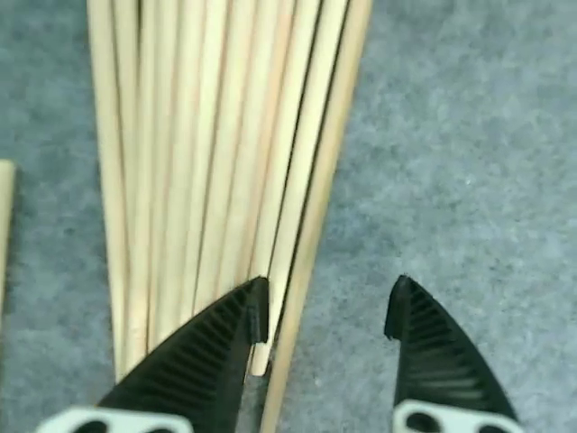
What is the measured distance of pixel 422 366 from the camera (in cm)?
8.7

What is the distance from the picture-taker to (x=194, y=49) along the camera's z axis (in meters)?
0.10

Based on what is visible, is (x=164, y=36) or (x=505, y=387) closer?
(x=164, y=36)

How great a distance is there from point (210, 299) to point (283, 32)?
7.8 centimetres

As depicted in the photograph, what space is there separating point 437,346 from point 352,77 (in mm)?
71

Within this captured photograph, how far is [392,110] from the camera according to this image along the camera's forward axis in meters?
0.12

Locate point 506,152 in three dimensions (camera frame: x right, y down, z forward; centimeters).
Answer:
(6.2, -1.9, 12.1)

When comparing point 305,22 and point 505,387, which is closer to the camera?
point 305,22

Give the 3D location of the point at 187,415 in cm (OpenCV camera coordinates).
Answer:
(-2.1, 3.9, 7.9)

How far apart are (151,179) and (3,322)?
2.72 inches

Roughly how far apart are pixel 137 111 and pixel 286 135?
0.131ft

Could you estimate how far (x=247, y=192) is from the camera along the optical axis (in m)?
0.11

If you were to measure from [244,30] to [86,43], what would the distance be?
43mm

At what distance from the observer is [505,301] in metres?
0.13

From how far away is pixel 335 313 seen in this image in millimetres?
132

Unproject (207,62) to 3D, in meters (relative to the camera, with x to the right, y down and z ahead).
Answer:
(-0.023, -0.039, 0.103)

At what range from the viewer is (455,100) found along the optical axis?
117 mm

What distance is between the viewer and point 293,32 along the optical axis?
0.344 feet

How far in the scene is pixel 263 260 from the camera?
0.397 ft
